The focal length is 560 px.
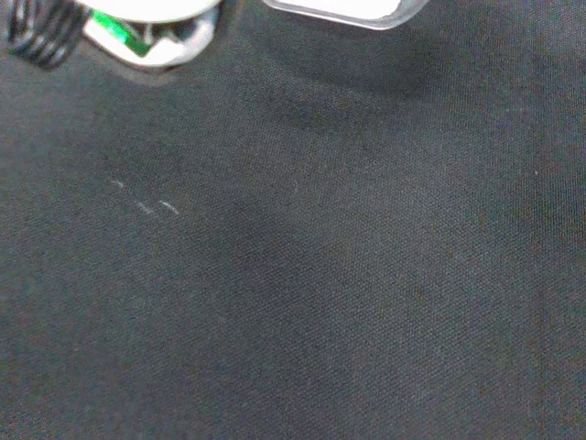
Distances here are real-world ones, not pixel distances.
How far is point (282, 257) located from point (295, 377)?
1.18 inches

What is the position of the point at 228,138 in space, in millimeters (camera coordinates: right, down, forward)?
(-19, -23, 156)

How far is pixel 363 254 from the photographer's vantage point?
14.5cm

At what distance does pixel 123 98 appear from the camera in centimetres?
15.9

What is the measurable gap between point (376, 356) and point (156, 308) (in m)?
0.055

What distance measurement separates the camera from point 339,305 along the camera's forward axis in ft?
0.458

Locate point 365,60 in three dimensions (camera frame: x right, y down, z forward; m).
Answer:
(0.021, -0.048, 0.170)

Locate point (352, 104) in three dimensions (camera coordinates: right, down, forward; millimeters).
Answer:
(17, -34, 164)

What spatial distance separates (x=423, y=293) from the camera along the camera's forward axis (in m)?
0.142

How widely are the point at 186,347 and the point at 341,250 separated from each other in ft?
0.150

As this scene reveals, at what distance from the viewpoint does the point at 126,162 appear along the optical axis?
15.2 cm

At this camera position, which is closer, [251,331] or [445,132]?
[251,331]

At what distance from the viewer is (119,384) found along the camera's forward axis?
0.424 ft

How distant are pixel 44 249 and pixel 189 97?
0.057m

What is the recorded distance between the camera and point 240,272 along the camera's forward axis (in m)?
0.141

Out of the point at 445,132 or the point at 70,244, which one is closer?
the point at 70,244

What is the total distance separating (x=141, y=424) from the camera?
4.96 inches

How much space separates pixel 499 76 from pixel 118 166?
11.5 centimetres

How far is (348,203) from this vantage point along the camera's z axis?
0.151m
